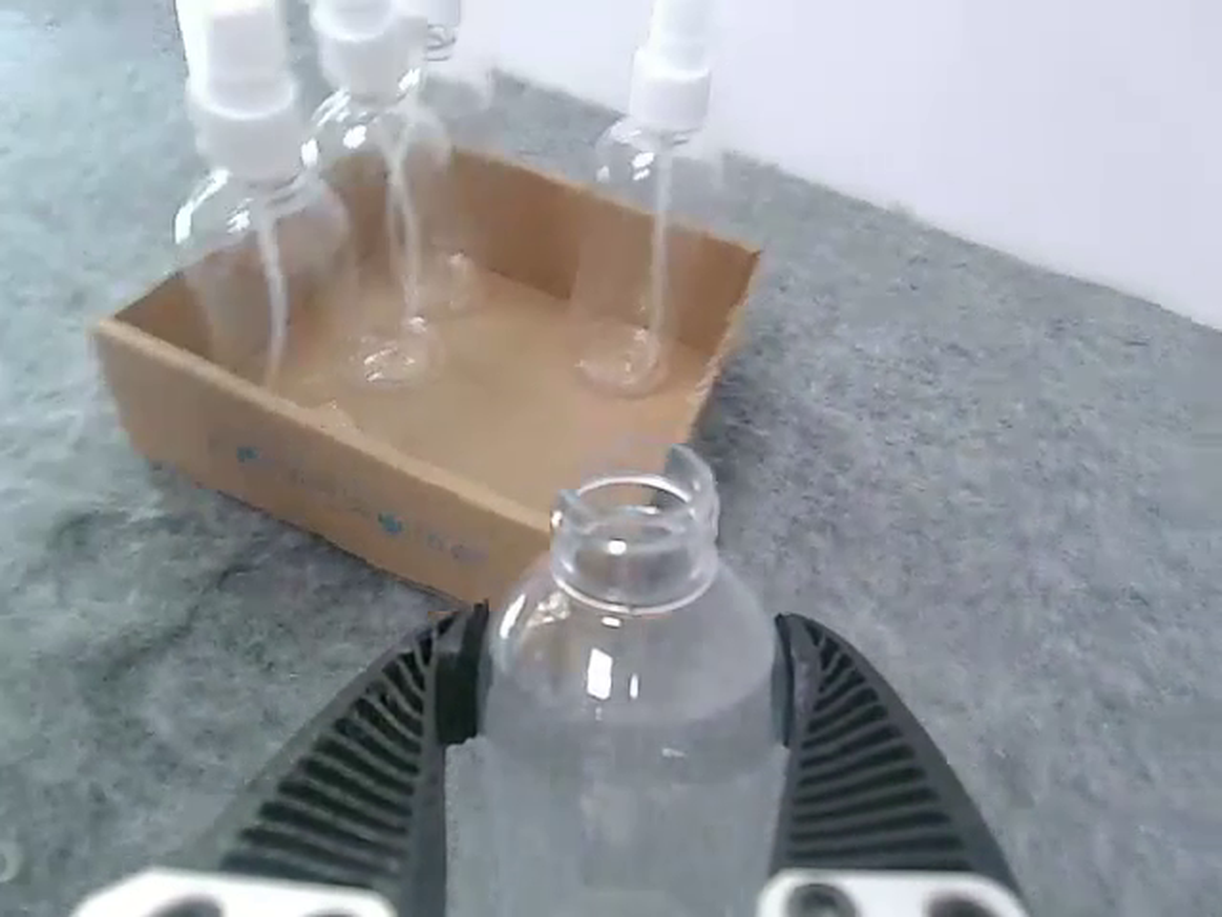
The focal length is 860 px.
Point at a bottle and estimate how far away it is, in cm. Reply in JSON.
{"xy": [684, 650], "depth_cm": 11.6}
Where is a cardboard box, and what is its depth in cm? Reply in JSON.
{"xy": [440, 491], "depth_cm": 21.5}
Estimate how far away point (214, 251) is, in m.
0.22
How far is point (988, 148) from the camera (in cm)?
43.1
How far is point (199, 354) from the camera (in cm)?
28.3
